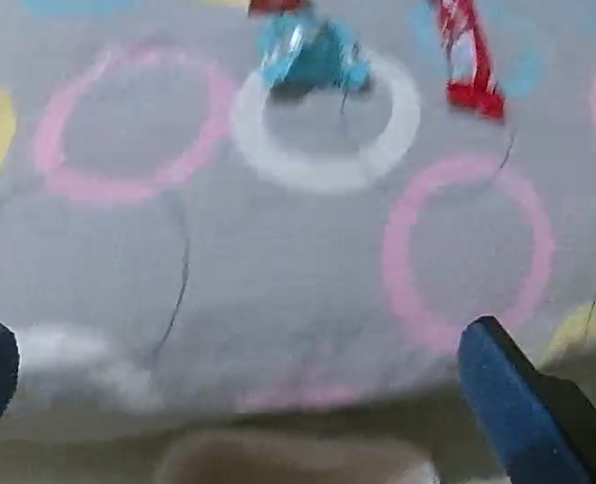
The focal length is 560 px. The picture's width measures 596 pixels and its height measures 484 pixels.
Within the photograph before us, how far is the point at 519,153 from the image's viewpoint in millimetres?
298

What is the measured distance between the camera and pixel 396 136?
11.30 inches

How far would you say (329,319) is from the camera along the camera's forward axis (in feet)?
0.800

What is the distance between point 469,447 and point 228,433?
38.6 centimetres

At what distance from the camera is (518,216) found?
11.00 inches

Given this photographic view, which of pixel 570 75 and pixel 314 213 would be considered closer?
pixel 314 213

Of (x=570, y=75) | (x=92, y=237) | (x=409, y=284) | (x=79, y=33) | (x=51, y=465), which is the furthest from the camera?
(x=51, y=465)

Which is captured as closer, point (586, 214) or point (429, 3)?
point (586, 214)

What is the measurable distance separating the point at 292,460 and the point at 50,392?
317 millimetres

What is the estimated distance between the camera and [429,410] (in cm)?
68.0

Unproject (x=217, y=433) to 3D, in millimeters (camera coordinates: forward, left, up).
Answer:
(420, 60, -153)

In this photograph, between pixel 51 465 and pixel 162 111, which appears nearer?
pixel 162 111

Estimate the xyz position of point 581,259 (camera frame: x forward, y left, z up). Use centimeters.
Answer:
(27.9, -15.6, -1.4)

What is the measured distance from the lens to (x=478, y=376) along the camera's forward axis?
0.108 meters

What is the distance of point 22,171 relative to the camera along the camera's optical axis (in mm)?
241

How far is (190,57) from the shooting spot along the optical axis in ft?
0.955

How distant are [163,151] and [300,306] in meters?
0.098

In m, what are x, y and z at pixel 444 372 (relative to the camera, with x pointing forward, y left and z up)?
(0.257, -0.070, -0.063)

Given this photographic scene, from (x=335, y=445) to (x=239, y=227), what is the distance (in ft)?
0.907

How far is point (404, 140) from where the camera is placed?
11.28 inches

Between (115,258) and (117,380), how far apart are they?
53 mm

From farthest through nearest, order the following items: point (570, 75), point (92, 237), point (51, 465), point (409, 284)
point (51, 465) → point (570, 75) → point (409, 284) → point (92, 237)

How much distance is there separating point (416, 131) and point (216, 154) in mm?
108
